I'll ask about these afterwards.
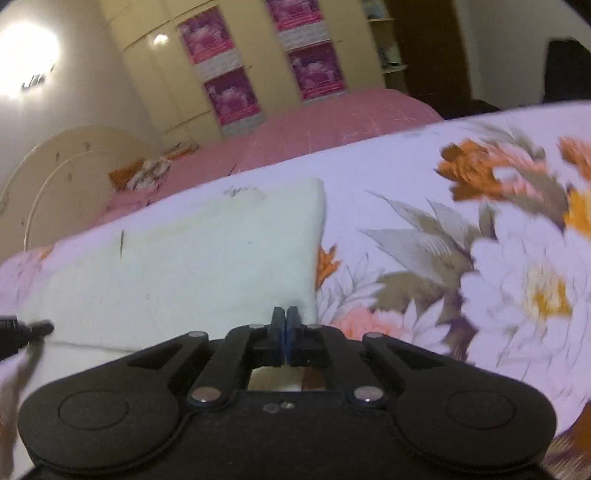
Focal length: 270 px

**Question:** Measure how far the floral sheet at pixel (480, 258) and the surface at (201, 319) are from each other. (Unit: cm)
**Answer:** ~19.3 centimetres

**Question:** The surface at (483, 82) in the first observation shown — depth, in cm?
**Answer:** ~210.5 centimetres

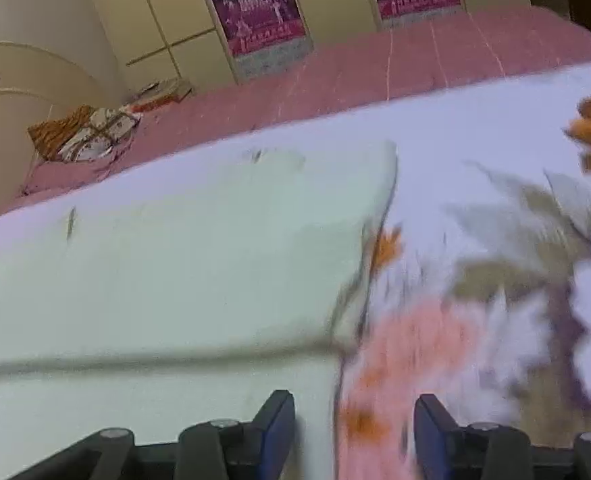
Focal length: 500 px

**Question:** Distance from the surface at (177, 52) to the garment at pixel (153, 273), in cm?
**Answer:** ~247.9 centimetres

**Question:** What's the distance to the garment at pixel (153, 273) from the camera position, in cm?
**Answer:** ~30.4 centimetres

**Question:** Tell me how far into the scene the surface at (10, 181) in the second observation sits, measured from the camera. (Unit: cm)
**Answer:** ~166.1 centimetres

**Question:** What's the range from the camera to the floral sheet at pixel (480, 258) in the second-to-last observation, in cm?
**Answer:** ~14.8 centimetres

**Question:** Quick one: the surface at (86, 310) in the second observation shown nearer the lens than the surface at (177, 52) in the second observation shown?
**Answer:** Yes

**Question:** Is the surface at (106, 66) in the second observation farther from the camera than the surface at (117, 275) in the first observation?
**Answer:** Yes

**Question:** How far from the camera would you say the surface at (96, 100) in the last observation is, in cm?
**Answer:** ~224.3 centimetres

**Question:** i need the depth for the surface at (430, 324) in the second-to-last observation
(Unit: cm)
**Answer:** ~13.3 centimetres

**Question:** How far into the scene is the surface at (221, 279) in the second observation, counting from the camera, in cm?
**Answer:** ~27.3 centimetres

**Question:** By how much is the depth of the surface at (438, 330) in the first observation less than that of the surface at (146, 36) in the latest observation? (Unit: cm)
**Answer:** 233.3 centimetres

